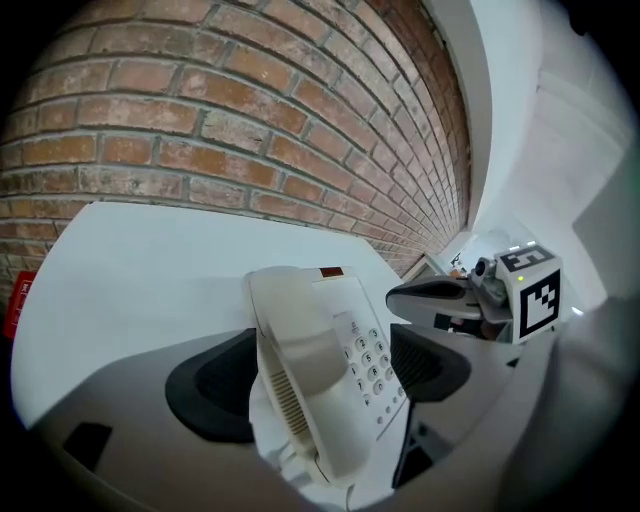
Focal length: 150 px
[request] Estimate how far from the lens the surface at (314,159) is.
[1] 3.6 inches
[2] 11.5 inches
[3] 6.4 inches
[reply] [2]
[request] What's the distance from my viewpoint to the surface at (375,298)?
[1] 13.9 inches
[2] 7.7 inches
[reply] [1]
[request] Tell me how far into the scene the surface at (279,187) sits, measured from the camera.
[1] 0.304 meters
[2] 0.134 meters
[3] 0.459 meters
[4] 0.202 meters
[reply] [1]
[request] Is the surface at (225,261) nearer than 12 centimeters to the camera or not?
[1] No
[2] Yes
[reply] [1]
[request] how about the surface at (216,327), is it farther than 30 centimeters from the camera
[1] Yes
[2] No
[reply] [2]
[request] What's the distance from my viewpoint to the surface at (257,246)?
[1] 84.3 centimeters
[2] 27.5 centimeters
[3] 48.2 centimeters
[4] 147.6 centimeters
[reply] [2]
